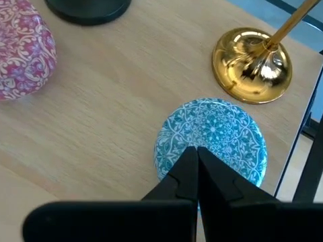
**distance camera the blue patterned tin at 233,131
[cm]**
12.3

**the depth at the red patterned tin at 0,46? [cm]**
12.1

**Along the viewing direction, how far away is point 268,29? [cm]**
18.3

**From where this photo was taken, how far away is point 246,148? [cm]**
12.1

